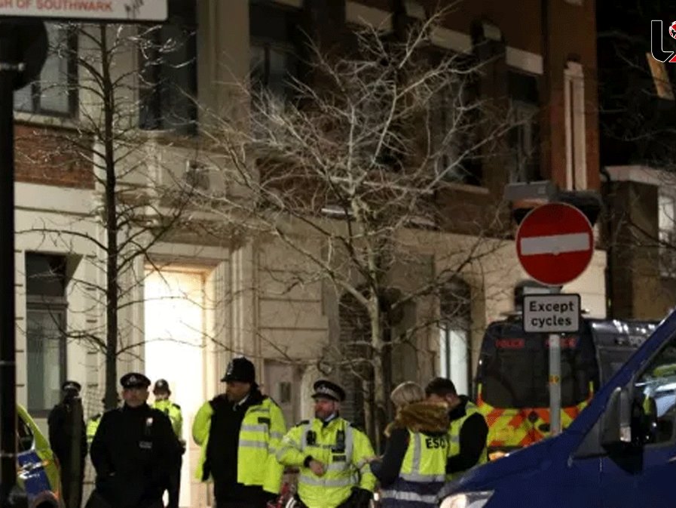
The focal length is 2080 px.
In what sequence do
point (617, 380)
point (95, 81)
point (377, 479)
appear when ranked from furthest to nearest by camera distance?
1. point (95, 81)
2. point (377, 479)
3. point (617, 380)

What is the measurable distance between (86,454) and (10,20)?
14863mm

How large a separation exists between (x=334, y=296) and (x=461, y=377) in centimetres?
436

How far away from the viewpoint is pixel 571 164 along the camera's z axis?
36.0 metres

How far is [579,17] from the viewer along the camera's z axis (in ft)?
121

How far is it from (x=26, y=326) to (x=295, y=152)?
3.65 metres

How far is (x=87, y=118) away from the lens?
2287cm

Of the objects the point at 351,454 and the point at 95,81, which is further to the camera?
the point at 95,81

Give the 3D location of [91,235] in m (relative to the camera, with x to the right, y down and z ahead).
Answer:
(-2.93, -0.22, 24.73)

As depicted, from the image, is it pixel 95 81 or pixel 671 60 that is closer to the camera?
pixel 95 81

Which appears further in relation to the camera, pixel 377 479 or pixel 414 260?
pixel 414 260

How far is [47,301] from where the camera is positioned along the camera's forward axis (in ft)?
79.3

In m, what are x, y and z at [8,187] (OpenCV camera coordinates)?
(-1.30, -0.26, 8.20)

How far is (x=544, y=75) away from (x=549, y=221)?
19.6 metres

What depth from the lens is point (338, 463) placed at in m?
14.0

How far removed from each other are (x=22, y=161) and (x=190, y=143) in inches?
111

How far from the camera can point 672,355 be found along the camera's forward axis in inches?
353

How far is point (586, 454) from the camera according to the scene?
9.19 metres

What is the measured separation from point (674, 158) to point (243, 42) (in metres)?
14.1

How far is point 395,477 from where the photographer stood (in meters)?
13.3

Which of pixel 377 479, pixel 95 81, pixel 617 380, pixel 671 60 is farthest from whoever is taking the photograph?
pixel 671 60

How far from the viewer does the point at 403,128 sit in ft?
89.5

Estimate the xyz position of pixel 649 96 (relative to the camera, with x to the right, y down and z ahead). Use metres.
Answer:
(6.04, -3.06, 40.47)
